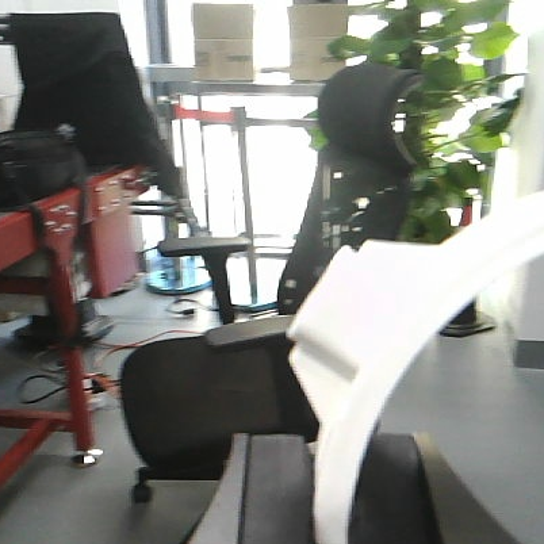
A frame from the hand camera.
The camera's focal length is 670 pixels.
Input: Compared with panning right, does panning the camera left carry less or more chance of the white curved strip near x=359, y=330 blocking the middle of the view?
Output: less
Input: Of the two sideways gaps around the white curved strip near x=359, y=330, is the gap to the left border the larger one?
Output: yes
